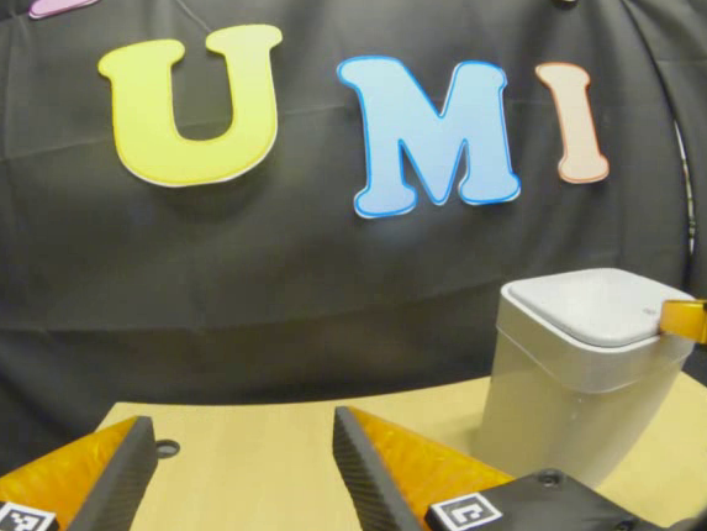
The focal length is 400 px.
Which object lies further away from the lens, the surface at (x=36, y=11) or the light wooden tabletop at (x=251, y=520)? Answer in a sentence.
The surface at (x=36, y=11) is further away.
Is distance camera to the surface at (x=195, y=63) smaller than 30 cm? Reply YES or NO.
NO
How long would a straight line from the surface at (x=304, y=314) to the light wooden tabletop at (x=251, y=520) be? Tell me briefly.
Estimated: 46.7 cm.
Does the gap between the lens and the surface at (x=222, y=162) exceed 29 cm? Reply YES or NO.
YES
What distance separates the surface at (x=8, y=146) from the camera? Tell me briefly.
Depth: 55.4 cm.
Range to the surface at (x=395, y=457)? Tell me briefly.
Maybe 12.7 cm.
